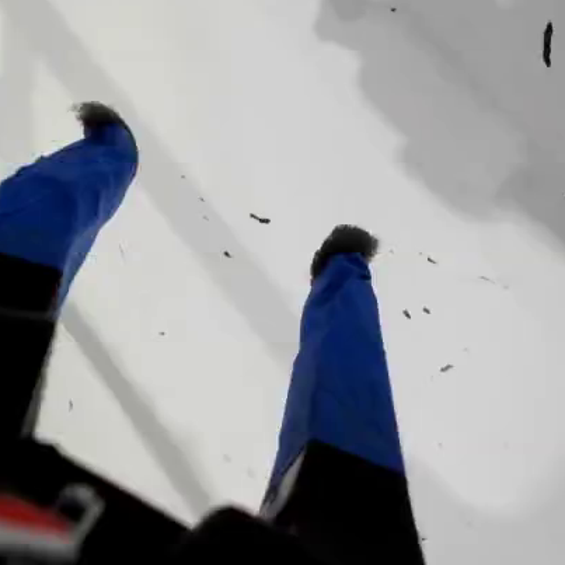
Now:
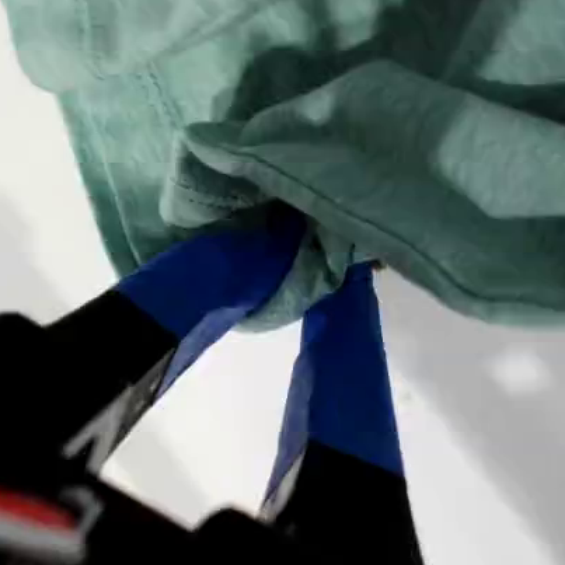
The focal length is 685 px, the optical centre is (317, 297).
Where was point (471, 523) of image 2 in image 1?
[310, 34]
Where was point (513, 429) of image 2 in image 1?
out of view
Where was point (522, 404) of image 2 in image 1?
out of view
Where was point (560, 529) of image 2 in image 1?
out of view
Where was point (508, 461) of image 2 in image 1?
out of view
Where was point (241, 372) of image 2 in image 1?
out of view
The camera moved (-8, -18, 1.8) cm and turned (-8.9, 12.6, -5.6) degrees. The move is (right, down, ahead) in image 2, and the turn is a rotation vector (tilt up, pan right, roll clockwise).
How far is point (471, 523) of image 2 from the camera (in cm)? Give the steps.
In image 1: (310, 34)
Lens distortion: small
Corrected for the turn = (310, 34) rotated by (8.9, -12.6, 5.6) degrees = (184, -113)
Shift in y = -113 − 523 = -636 px
Pixels from centre = -113 − 297 = -410 px
Depth = (focal length × move down − pixels from centre × move ahead) ÷ shift = (685 × (-18) − (-410) × 1.8) ÷ (-636) = (-12330 − (-738)) ÷ (-636) = -11592 ÷ (-636) = 18.2 cm
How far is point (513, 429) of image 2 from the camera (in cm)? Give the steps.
In image 1: out of view, so can't triangulate
Estimated depth ≈ 16.0 cm
